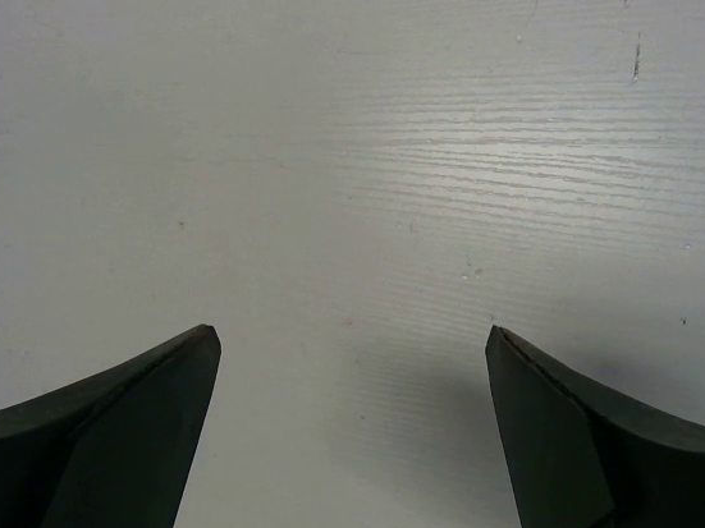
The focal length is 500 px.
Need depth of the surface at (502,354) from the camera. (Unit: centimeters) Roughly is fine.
Maybe 13 cm.

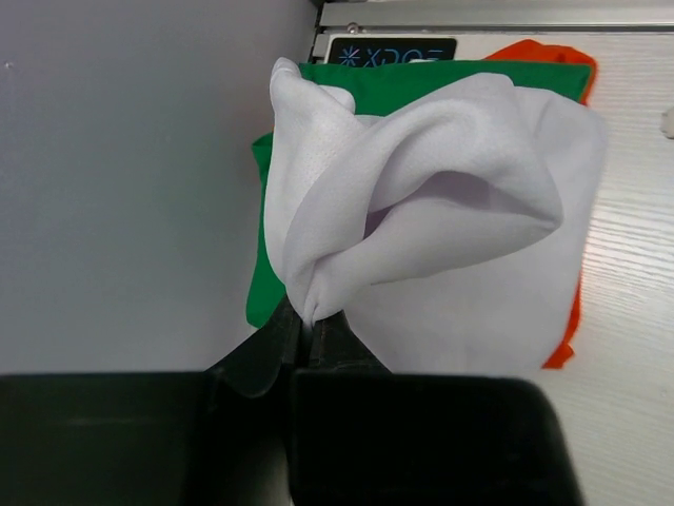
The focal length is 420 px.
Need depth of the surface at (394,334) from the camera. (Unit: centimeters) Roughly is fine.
Maybe 25 cm.

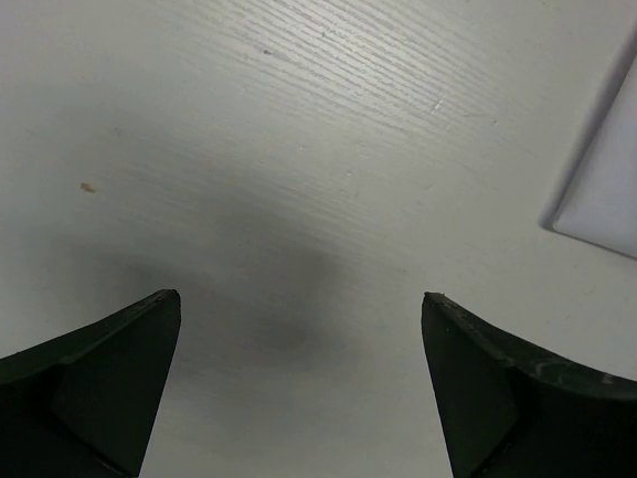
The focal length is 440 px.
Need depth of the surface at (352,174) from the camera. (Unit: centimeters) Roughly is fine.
Maybe 21 cm.

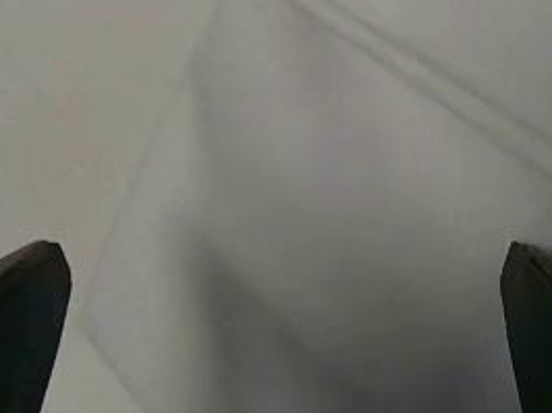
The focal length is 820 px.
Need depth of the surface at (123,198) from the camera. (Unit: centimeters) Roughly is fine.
Maybe 22 cm.

